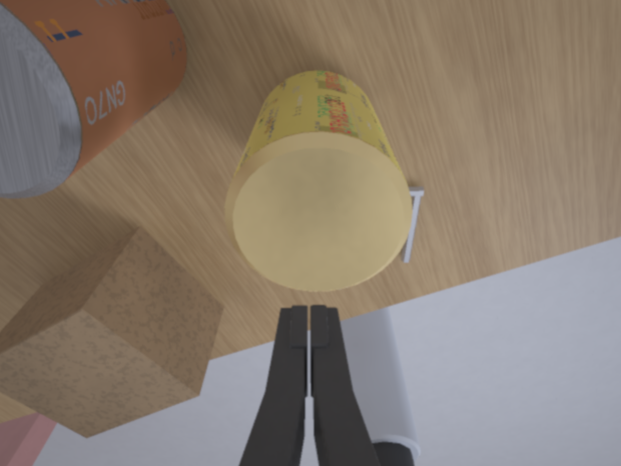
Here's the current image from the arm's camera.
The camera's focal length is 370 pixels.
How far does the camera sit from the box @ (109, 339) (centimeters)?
~21.9 centimeters

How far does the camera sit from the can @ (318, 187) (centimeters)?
~13.3 centimeters

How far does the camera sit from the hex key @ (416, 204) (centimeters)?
~25.6 centimeters

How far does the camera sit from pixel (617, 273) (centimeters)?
~146.4 centimeters

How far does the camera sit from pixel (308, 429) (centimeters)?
~217.0 centimeters

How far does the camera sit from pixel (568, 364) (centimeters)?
~179.6 centimeters

